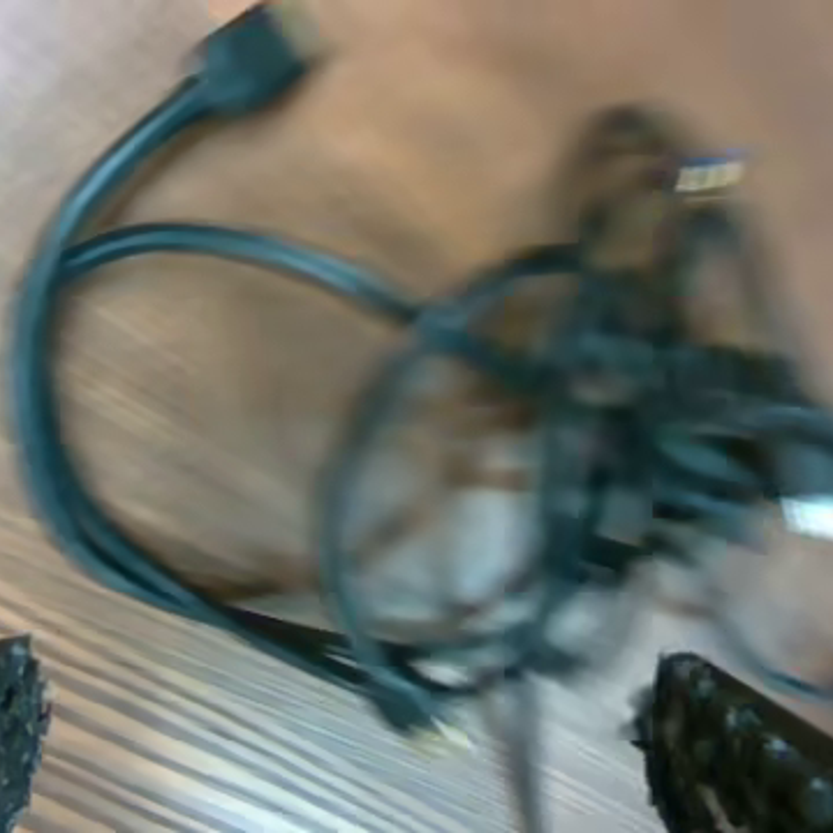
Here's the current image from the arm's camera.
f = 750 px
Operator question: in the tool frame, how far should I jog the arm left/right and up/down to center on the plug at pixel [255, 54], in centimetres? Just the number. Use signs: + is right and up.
-2.0, 7.2

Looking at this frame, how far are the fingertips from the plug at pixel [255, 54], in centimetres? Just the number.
12.2

